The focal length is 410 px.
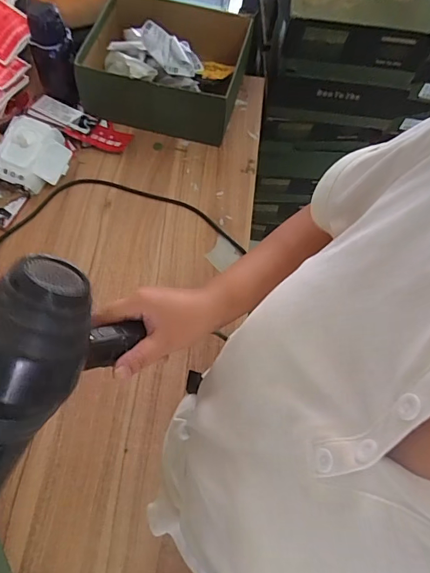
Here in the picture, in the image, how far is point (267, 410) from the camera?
0.266m

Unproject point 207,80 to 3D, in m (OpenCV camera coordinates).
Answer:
(-0.020, -0.459, 0.947)

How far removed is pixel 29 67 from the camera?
2.834 feet

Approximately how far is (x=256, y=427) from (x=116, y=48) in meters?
0.872

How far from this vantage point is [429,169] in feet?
0.872

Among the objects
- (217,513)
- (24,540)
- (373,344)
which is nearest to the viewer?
(373,344)

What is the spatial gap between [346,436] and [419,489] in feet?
0.140

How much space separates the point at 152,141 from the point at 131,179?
0.113m

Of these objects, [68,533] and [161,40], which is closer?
[68,533]

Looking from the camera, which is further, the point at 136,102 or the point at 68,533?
the point at 136,102

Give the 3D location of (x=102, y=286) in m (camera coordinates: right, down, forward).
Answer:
(-0.211, 0.001, 0.760)

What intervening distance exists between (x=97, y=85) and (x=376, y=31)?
610 mm

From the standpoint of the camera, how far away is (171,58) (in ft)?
2.743

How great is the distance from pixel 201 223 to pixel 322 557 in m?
0.699

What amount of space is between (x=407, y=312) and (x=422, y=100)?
1397 millimetres

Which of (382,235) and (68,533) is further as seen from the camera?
(68,533)

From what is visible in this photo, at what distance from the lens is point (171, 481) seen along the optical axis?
1.543ft

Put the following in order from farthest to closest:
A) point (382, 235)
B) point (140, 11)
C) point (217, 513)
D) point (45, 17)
1. point (140, 11)
2. point (45, 17)
3. point (217, 513)
4. point (382, 235)

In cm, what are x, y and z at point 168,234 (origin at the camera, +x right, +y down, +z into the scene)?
(-9.7, -10.4, 83.0)

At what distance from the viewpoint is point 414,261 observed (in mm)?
240

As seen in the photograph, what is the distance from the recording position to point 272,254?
0.429m

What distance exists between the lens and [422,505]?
181 millimetres

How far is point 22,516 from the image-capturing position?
58.9 centimetres
